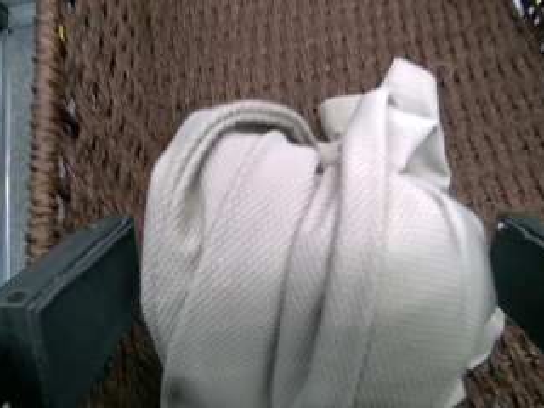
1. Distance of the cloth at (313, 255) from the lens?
75 millimetres.
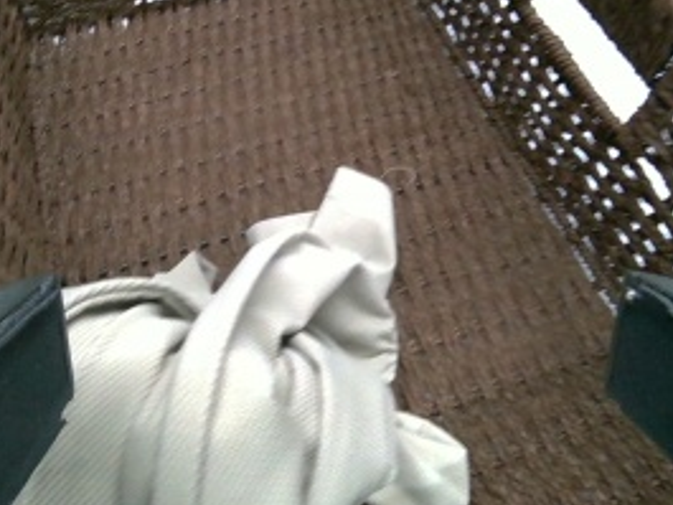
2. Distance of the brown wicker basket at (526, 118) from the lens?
293 millimetres.
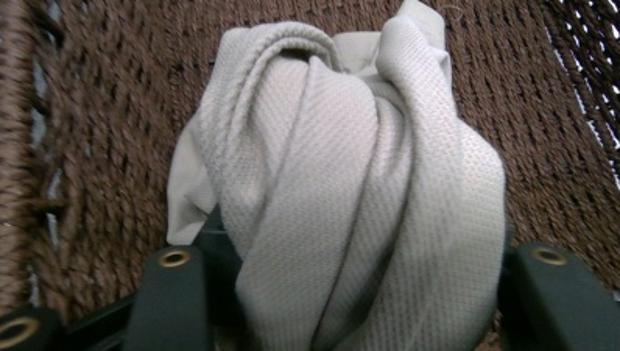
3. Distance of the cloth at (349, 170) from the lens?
71 millimetres.
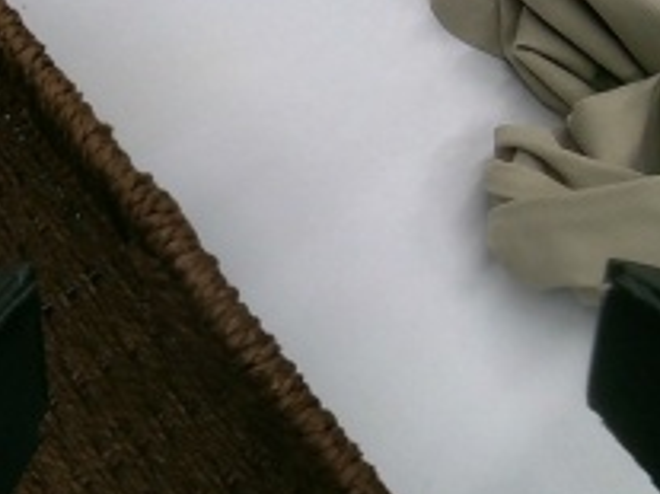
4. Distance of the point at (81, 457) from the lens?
206 millimetres.
